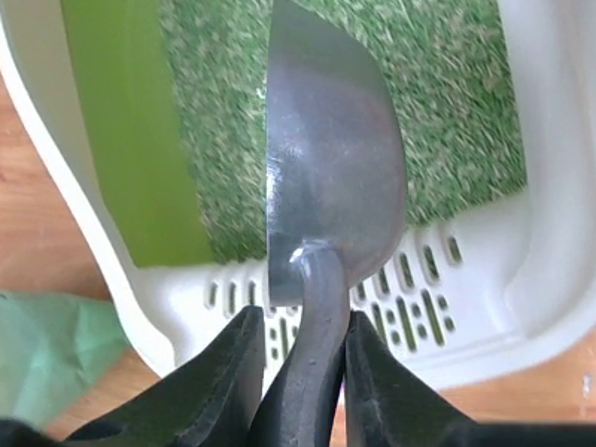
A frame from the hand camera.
Subtracting the depth of pixel (394,324) from that of pixel (176,184) gives 5.4 inches.
The range from the camera to pixel (416,341) is 10.2 inches.
Relative to the camera, pixel (133,151) sits at a depth of 14.8 inches.
Of pixel (112,60) and pixel (90,434), the more distant from the viewpoint is pixel (112,60).
By my estimate, pixel (9,362) is 14.3 inches from the camera.
